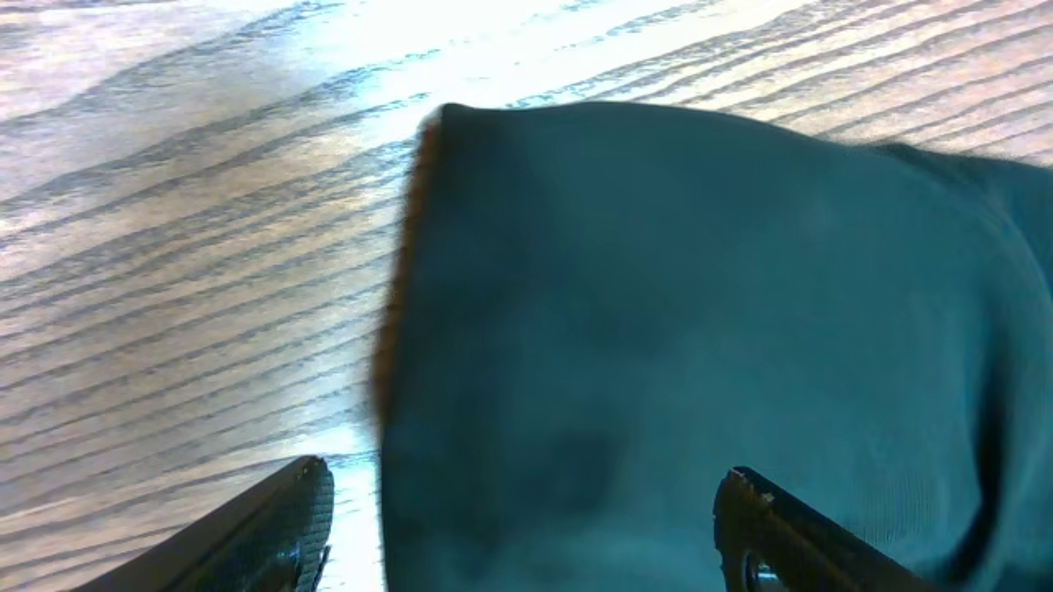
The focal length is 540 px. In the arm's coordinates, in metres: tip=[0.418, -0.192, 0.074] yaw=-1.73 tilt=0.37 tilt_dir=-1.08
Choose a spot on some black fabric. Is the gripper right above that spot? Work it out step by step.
Black fabric: at (718, 293)
Going straight down, the gripper lands at: (451, 346)
Gap right in the picture ≈ 0.095 m
Gap up in the picture ≈ 0.012 m
Picture right, in the arm's axes = (cos(yaw), sin(yaw)) = (cos(-1.73), sin(-1.73)) = (-0.159, -0.987)
Picture up, in the arm's axes = (-sin(yaw), cos(yaw)) = (0.987, -0.159)
Move = gap right × picture right + gap up × picture up = 0.095 × (-0.159, -0.987) + 0.012 × (0.987, -0.159) = (-0.003, -0.096) m
Target = tip + move = (0.418, -0.192) + (-0.003, -0.096) = (0.415, -0.288) m
Distance to move = √((-0.003)² + (-0.096)²) = 0.096 m
Lined up (within 0.02 m)? 0.096 ≥ 0.02, so no
